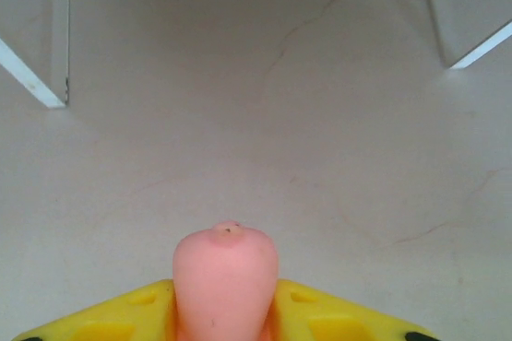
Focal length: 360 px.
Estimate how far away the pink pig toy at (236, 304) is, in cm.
8.1
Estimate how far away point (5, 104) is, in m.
0.250
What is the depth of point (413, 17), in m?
0.269
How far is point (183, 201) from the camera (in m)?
0.237
